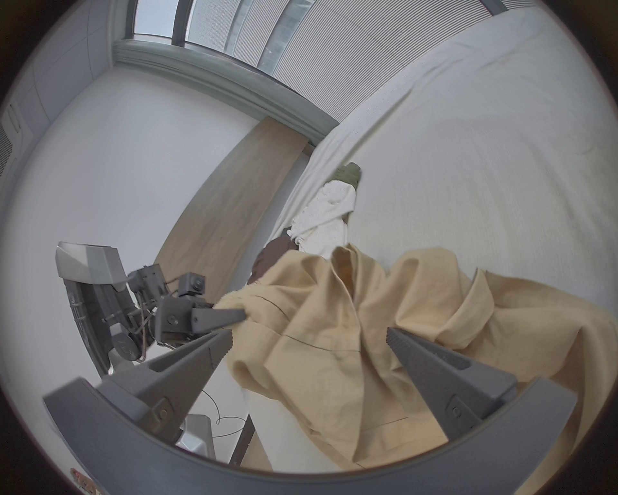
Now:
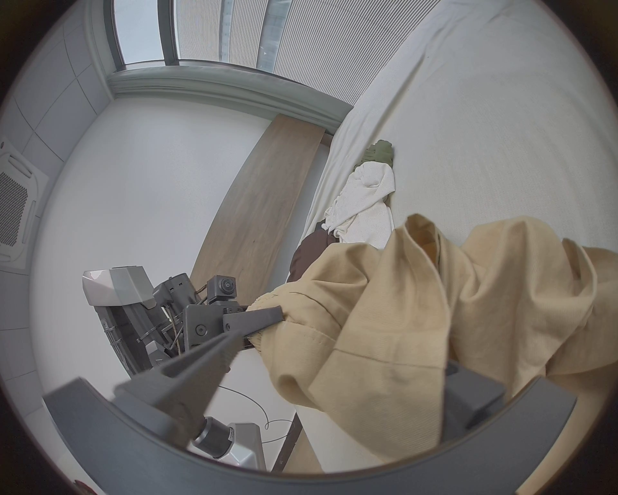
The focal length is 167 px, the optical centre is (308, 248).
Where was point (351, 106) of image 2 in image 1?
[337, 123]
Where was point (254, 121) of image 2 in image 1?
[242, 118]
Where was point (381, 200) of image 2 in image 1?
[340, 217]
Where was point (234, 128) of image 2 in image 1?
[221, 121]
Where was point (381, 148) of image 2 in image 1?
[350, 170]
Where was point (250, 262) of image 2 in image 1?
[214, 258]
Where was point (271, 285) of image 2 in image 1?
[233, 283]
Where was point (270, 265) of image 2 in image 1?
[234, 263]
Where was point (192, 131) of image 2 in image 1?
[180, 116]
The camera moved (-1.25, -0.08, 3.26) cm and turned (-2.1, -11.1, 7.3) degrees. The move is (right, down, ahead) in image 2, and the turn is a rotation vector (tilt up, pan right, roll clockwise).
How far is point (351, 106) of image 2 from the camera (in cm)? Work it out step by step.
Match in image 1: (337, 123)
Lens distortion: too large to triangulate
Depth ≈ 87.8 cm
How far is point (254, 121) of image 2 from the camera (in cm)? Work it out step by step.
Match in image 1: (242, 118)
Lens distortion: too large to triangulate
Depth ≈ 108.2 cm
